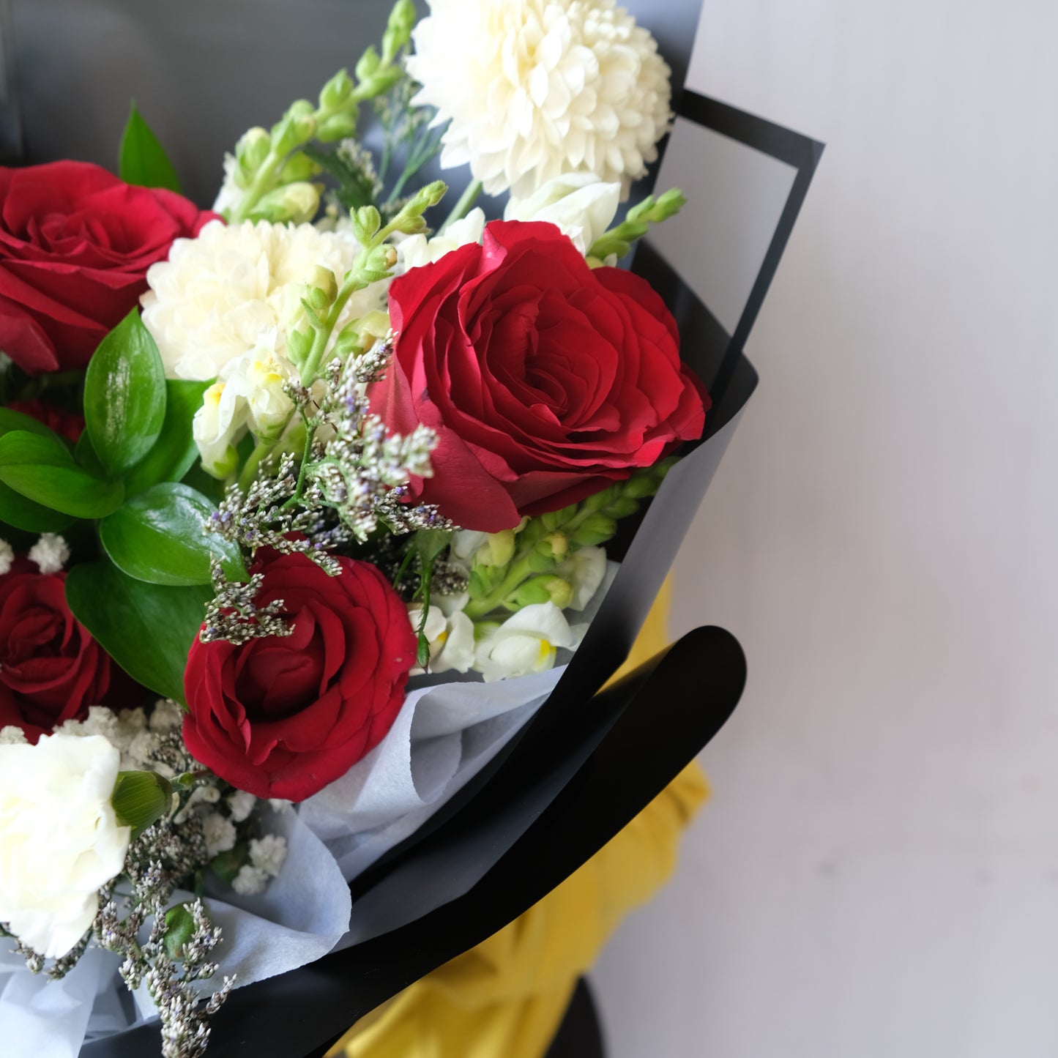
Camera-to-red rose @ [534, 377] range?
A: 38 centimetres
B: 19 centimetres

A

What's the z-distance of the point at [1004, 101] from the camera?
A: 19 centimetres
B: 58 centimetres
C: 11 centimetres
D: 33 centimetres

B

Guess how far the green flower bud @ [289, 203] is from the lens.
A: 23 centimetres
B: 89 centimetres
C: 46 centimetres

C

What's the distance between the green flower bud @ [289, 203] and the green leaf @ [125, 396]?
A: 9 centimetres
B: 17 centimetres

A

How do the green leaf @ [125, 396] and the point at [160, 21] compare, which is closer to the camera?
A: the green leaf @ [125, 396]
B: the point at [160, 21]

A

